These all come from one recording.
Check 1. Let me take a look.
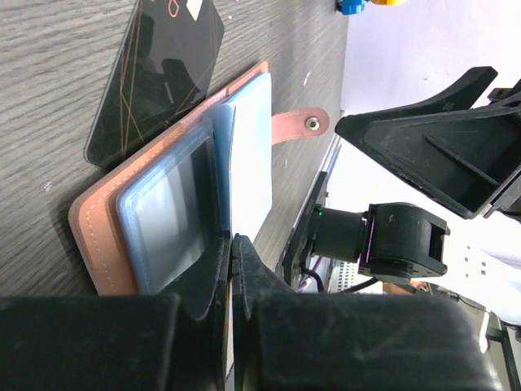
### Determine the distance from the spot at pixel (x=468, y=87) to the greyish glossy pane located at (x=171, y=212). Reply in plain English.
The distance separating the spot at pixel (x=468, y=87) and the greyish glossy pane located at (x=171, y=212) is roughly 24.7 centimetres.

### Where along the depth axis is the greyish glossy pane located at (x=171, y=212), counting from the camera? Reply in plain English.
Looking through the camera, the greyish glossy pane located at (x=171, y=212) is about 12.4 centimetres away.

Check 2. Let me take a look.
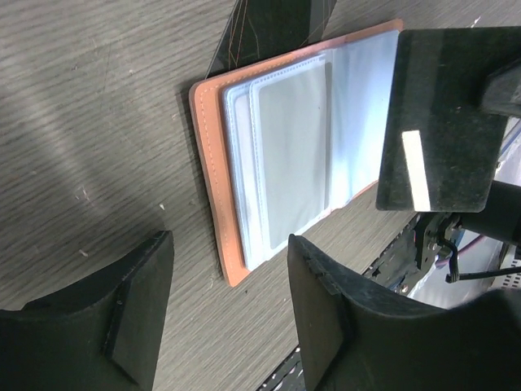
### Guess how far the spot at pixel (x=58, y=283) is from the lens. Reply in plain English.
From the viewpoint of this photo, the spot at pixel (x=58, y=283) is 12.1 centimetres away.

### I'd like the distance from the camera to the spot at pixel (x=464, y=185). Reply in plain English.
The z-distance from the camera to the spot at pixel (x=464, y=185) is 18.0 centimetres.

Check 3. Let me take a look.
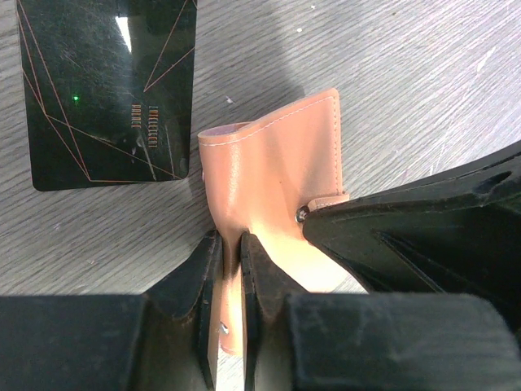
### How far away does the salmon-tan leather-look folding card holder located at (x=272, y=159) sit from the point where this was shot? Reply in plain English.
The salmon-tan leather-look folding card holder located at (x=272, y=159) sits 13.8 centimetres from the camera.

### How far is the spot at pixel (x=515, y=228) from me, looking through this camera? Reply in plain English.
The range from the camera to the spot at pixel (x=515, y=228) is 9.4 centimetres.

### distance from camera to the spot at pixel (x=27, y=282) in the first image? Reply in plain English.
The z-distance from the camera to the spot at pixel (x=27, y=282) in the first image is 8.3 centimetres.

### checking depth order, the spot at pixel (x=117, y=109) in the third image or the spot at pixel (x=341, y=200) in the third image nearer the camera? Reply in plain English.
Of the two, the spot at pixel (x=117, y=109) in the third image and the spot at pixel (x=341, y=200) in the third image, the one nearest the camera is the spot at pixel (x=117, y=109) in the third image.

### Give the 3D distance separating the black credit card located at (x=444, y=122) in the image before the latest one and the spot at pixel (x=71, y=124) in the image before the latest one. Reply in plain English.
The spot at pixel (x=71, y=124) in the image before the latest one lies at a distance from the black credit card located at (x=444, y=122) in the image before the latest one of about 16.0 centimetres.

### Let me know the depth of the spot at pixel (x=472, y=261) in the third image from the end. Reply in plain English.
The range from the camera to the spot at pixel (x=472, y=261) in the third image from the end is 42.2 centimetres.

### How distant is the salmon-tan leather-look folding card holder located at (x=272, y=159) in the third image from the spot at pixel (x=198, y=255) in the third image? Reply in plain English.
The straight-line distance between the spot at pixel (x=198, y=255) in the third image and the salmon-tan leather-look folding card holder located at (x=272, y=159) in the third image is 4.9 centimetres.

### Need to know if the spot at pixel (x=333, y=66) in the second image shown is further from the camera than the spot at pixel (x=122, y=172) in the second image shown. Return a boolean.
true

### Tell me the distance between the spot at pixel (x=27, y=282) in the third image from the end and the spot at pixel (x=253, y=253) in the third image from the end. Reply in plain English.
The distance from the spot at pixel (x=27, y=282) in the third image from the end to the spot at pixel (x=253, y=253) in the third image from the end is 6.4 centimetres.

